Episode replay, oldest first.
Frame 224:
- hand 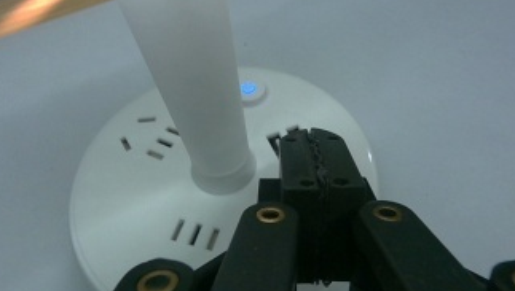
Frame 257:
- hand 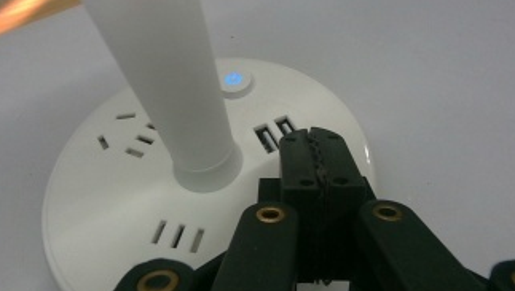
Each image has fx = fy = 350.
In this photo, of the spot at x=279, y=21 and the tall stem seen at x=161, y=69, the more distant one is the spot at x=279, y=21.
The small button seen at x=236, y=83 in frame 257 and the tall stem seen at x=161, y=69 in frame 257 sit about 69 mm from each other.
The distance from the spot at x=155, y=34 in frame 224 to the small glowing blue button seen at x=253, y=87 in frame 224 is 80 mm.
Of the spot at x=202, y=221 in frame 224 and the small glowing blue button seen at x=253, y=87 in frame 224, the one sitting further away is the small glowing blue button seen at x=253, y=87 in frame 224.
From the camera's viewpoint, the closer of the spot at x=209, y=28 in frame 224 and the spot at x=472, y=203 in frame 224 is the spot at x=209, y=28 in frame 224.
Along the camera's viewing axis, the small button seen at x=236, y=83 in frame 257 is 139 mm out.
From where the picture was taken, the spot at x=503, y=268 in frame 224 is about 55 mm away.
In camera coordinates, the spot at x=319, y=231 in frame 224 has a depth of 77 mm.
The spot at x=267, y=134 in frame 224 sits 136 mm from the camera.
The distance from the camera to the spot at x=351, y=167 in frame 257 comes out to 82 mm.
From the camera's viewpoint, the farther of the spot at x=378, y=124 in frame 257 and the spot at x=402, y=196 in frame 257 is the spot at x=378, y=124 in frame 257.
